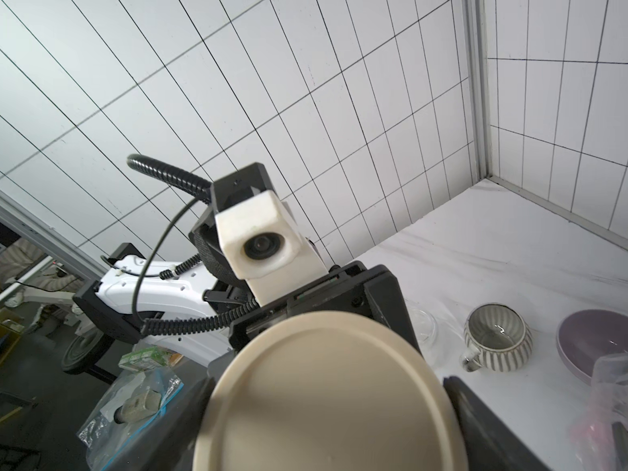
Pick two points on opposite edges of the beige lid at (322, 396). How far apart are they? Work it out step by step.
Actual span ≈ 7.0 cm
Edges: (211, 396), (447, 396)
Span in the image = 447 − 211 = 236 px
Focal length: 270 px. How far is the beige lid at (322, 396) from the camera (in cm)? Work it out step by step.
Distance = focal length × actual span / span in the image = 270 × 7.0 / 236 = 8.0 cm
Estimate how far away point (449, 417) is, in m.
0.077
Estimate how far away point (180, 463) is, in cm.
7.8
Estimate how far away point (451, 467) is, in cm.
7.5
